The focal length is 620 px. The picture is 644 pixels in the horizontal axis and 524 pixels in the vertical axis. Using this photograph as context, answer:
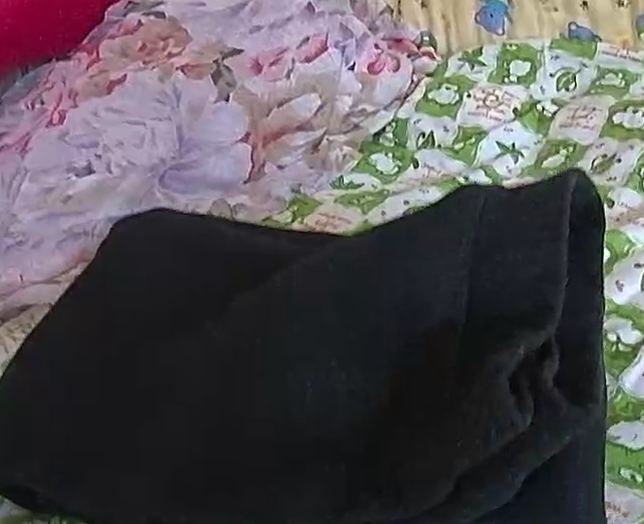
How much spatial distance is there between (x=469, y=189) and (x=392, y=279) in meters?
0.040

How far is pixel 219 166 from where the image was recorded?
456 millimetres

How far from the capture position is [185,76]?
466mm

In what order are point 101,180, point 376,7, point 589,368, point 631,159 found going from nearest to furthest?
point 589,368
point 631,159
point 101,180
point 376,7

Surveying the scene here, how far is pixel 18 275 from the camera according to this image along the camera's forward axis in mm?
396

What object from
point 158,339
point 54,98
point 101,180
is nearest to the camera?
point 158,339

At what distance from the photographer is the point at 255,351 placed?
0.193 meters

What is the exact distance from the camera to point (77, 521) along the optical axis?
8.79 inches

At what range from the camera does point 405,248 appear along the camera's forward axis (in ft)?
0.627

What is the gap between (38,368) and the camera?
23.5 cm

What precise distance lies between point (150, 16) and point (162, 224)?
0.284m

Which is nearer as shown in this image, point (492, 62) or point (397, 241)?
point (397, 241)

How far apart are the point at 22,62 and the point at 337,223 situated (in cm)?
31.8

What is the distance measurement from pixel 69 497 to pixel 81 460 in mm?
15

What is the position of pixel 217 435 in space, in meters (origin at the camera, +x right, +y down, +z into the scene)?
(-0.033, 0.054, 0.186)

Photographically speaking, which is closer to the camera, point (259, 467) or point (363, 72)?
point (259, 467)

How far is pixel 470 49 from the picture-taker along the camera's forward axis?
490 mm

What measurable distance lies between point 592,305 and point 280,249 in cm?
12.5

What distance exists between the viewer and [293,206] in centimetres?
42.5

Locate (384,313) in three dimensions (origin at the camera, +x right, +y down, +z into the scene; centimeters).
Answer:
(1.9, 1.6, 18.7)

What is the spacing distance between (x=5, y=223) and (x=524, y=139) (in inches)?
15.05

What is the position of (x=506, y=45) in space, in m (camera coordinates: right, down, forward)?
(0.149, -0.182, 0.472)

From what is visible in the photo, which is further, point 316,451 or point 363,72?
point 363,72
